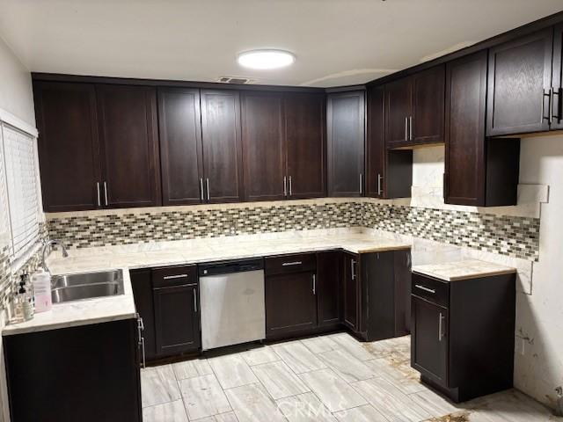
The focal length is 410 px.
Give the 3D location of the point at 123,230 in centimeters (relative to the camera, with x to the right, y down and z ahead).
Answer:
(-144, 18, 374)

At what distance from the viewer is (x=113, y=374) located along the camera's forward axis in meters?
2.23

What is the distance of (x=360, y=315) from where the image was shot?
372 cm

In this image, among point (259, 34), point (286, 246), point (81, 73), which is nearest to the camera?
point (259, 34)

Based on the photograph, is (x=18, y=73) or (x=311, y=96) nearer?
(x=18, y=73)

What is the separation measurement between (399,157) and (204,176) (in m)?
1.83

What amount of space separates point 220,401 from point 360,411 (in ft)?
3.14

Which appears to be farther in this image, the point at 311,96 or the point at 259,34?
the point at 311,96

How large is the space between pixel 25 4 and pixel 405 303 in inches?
141

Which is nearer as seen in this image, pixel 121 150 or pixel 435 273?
pixel 435 273

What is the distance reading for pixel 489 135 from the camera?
8.96 feet

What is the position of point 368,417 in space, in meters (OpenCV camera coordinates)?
(0.55, 1.32, 2.62)

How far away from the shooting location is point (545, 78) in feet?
7.73

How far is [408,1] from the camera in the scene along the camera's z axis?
200cm

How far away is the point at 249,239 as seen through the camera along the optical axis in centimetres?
419

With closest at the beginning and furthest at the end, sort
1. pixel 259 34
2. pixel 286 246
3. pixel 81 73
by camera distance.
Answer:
1. pixel 259 34
2. pixel 81 73
3. pixel 286 246

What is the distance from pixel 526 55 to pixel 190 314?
10.0ft

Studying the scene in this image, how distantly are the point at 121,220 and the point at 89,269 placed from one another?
2.28ft

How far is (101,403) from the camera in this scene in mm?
2211

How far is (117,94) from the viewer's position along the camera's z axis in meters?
3.47

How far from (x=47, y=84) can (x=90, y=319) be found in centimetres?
215

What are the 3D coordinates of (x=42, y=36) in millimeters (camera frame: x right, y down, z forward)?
(-1401, -1024, 2404)

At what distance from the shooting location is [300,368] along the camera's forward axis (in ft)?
10.8
